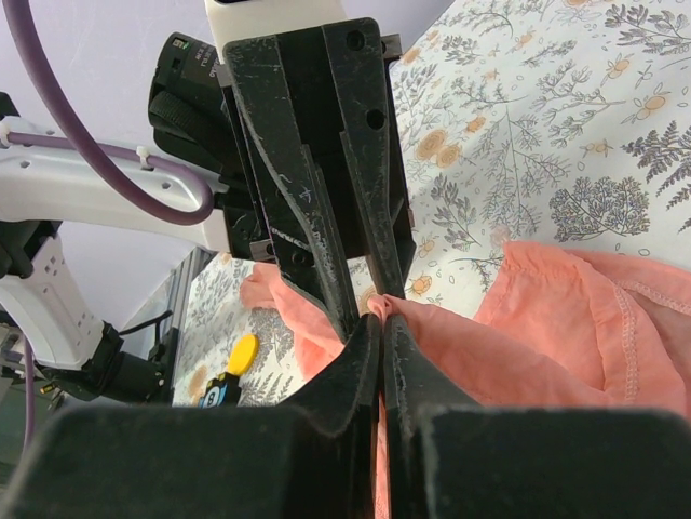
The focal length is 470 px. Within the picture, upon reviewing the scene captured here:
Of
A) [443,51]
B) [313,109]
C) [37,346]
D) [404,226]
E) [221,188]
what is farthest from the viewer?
[443,51]

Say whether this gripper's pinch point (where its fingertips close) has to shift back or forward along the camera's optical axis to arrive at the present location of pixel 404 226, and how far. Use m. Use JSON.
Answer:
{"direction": "forward", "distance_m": 0.071}

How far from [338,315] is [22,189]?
29.0 cm

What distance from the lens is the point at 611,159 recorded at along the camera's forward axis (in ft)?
0.983

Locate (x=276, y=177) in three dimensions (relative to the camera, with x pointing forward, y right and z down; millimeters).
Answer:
(173, -24, -30)

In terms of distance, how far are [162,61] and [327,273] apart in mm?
182

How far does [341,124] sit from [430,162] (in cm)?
29.2

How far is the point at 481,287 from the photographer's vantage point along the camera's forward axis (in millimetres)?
328

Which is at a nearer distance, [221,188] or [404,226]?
[404,226]

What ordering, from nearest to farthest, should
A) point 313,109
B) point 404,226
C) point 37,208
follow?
point 313,109, point 404,226, point 37,208

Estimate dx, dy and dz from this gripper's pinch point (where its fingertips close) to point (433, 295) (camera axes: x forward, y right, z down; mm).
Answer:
(212, 57, 8)

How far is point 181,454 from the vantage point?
0.032 m

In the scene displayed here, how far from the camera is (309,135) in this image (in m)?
0.196

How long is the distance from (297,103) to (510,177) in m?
0.234

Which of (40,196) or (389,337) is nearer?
(389,337)

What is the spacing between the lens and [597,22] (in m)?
0.383

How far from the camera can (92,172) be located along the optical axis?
32.5 cm

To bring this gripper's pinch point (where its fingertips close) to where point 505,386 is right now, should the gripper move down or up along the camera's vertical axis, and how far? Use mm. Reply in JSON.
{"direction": "down", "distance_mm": 29}

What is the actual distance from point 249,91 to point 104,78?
2.187 feet

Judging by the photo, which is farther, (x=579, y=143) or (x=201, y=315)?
(x=201, y=315)

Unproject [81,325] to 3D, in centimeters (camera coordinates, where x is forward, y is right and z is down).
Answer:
(54.4, -29.3, 7.4)

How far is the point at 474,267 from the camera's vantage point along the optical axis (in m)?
0.343

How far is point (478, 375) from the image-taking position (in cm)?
17.0

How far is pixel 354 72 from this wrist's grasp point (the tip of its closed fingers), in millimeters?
98

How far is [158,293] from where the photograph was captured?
94.2 cm

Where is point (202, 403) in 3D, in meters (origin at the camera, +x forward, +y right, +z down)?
(0.518, -0.154, 0.156)

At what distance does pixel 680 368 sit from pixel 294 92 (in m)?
0.214
